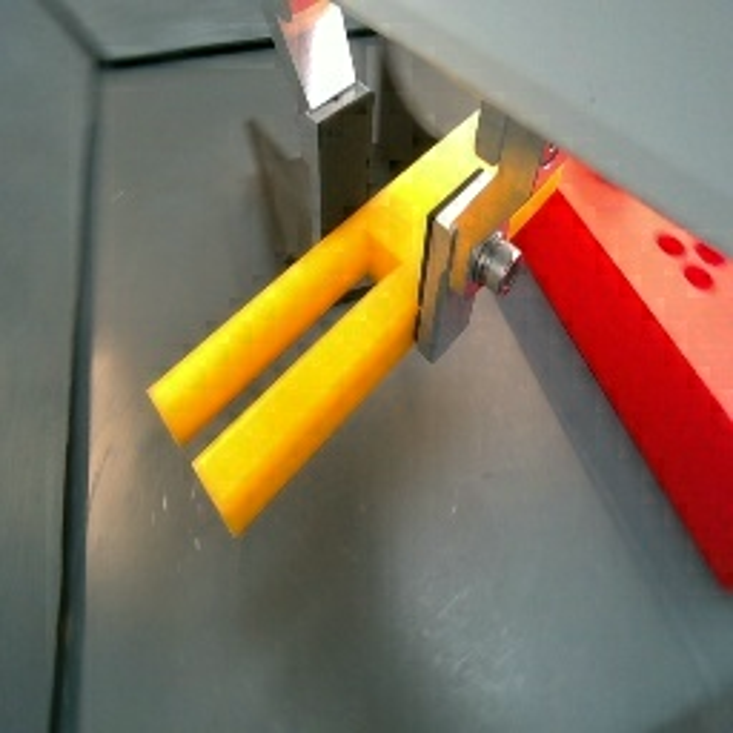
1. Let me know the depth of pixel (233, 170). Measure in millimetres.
About 350 millimetres.
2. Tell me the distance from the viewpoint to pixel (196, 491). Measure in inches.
Depth: 8.5 inches.
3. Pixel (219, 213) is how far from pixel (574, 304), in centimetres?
24.3 centimetres or so.
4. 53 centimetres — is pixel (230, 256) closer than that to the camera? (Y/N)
Y.
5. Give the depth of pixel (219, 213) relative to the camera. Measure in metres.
Looks like 0.323 metres.
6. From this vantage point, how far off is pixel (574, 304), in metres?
I'd estimate 0.265 metres.
